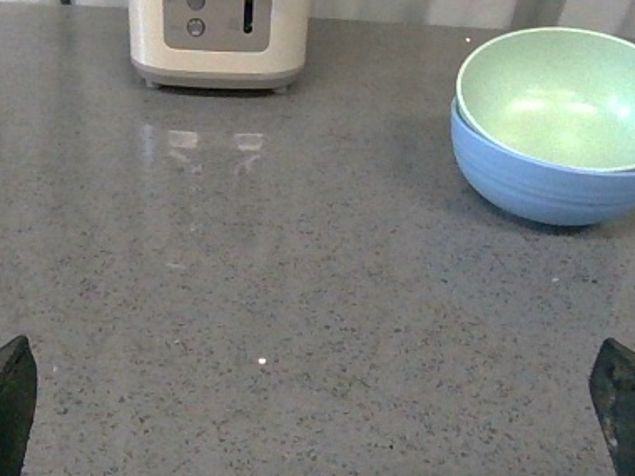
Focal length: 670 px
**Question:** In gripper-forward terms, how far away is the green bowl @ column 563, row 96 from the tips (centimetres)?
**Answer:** About 36.2 centimetres

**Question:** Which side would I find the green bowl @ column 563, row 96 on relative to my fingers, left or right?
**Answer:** Right

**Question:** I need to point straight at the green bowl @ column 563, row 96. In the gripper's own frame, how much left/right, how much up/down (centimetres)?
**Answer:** Right: 21.2 centimetres; down: 8.4 centimetres

